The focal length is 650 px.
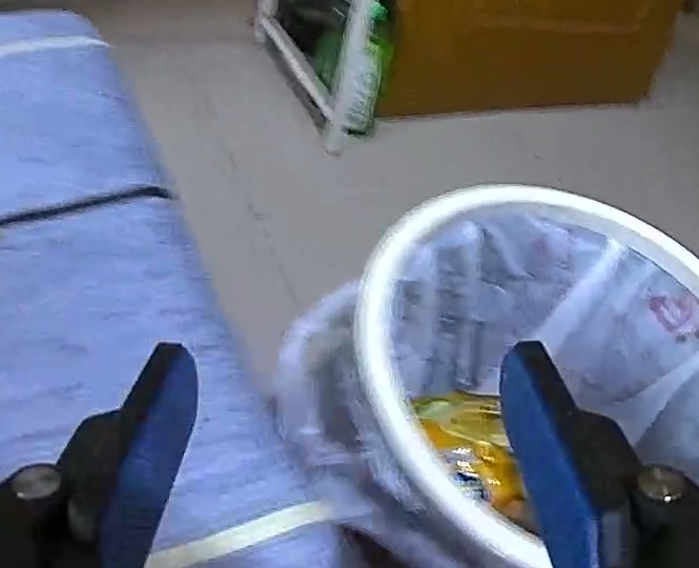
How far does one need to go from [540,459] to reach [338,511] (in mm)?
189

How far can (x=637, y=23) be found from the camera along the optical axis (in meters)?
1.286

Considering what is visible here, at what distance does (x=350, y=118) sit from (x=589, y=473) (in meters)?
1.033

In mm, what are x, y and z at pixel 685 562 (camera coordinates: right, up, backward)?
(40, -35, -65)

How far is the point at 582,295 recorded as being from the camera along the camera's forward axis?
386 millimetres

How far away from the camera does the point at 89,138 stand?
292mm

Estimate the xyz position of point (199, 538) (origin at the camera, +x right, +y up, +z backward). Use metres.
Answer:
(-0.044, -0.076, -0.178)

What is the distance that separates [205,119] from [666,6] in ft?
3.568

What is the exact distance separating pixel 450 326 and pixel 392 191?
0.653 meters

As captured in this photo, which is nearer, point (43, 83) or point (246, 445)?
point (246, 445)

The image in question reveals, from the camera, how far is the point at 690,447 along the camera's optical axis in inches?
13.48

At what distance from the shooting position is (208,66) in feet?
3.881

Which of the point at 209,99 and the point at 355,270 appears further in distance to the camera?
the point at 209,99

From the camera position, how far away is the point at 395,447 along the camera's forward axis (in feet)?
0.791

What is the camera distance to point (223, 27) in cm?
126.1

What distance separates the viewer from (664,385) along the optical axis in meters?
0.371

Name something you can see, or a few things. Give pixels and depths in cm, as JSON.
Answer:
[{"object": "table", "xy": [18, 137], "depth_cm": 28.1}]

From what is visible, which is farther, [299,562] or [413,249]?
[413,249]
